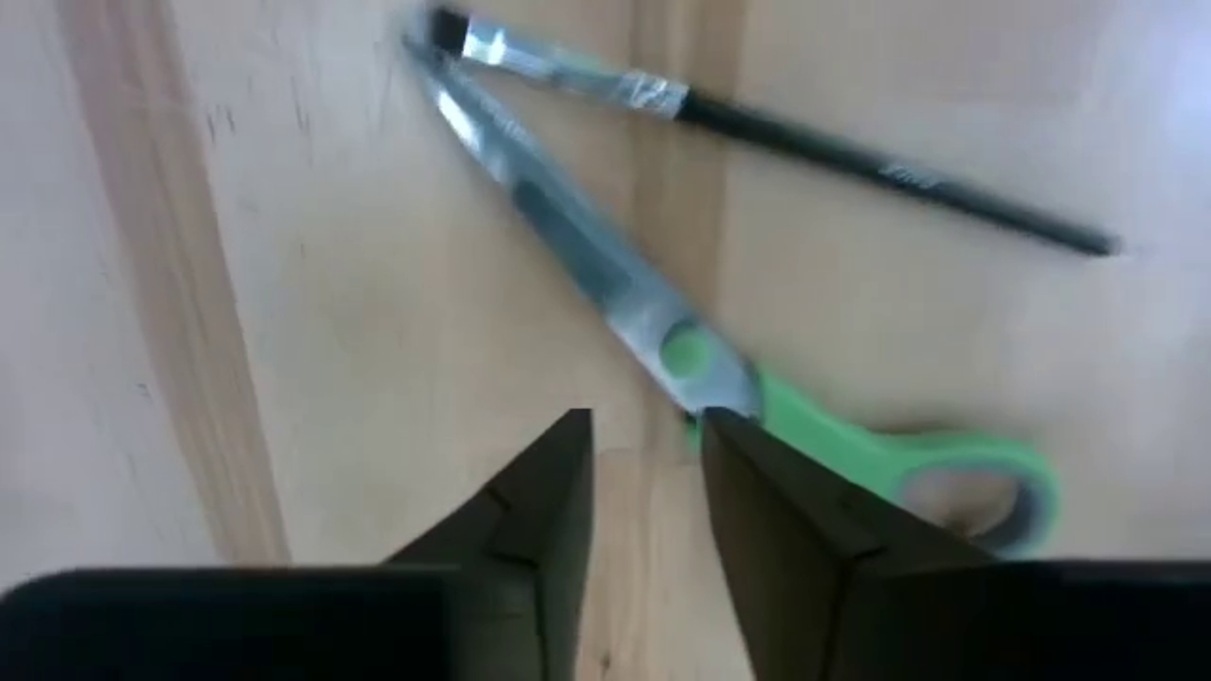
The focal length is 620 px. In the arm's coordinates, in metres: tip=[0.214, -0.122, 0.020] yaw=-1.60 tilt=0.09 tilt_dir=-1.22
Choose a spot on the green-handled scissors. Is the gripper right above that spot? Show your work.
Green-handled scissors: pixel (687, 356)
Going straight down, the gripper lands at: (639, 372)
Offset right in the picture ≈ 0.010 m
Offset up in the picture ≈ 0.006 m
Picture right, in the arm's axes = (cos(yaw), sin(yaw)) = (cos(-1.60), sin(-1.60)) = (-0.029, -1.000)
Picture up, in the arm's axes = (-sin(yaw), cos(yaw)) = (1.000, -0.029)
Move = offset right × picture right + offset up × picture up = 0.010 × (-0.029, -1.000) + 0.006 × (1.000, -0.029) = (0.006, -0.010) m
New position = tip + move = (0.214, -0.122) + (0.006, -0.010) = (0.220, -0.132) m
Distance to move = √(0.006² + (-0.010)²) = 0.012 m
Lined up (within 0.02 m)? 0.012 < 0.02, so yes
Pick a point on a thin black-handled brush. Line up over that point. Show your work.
Thin black-handled brush: pixel (481, 40)
Going straight down, the gripper lands at: (639, 372)
Offset right in the picture ≈ -0.031 m
Offset up in the picture ≈ 0.068 m
Picture right, in the arm's axes = (cos(yaw), sin(yaw)) = (cos(-1.60), sin(-1.60)) = (-0.029, -1.000)
Picture up, in the arm's axes = (-sin(yaw), cos(yaw)) = (1.000, -0.029)
Move = offset right × picture right + offset up × picture up = -0.031 × (-0.029, -1.000) + 0.068 × (1.000, -0.029) = (0.069, 0.029) m
New position = tip + move = (0.214, -0.122) + (0.069, 0.029) = (0.283, -0.093) m
Distance to move = √(0.069² + 0.029²) = 0.075 m
Lined up to begin with (within 0.02 m)? 0.075 ≥ 0.02, so no
